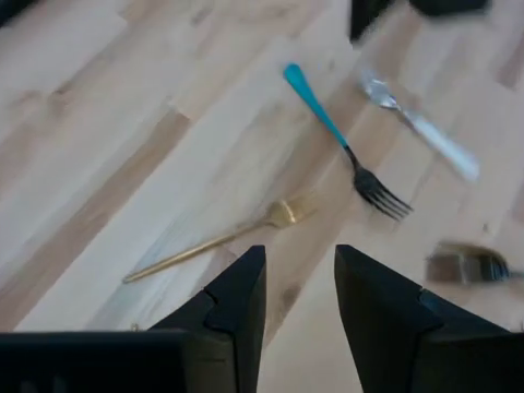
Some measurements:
When passing the dark metal fork at (370,189) over to the white handle, does the object travel leftward in the photo?
Answer: No.
A tight bounding box around the gold fork at (288,212) must grow to also include the white handle. Which side edge has to be pushed outward, the left or right one?
Answer: Right.
If a conveyor moved the dark metal fork at (370,189) sideways until it reached the gripper, would it carry the dark metal fork at (370,189) left or right in the camera image?
Answer: Left.
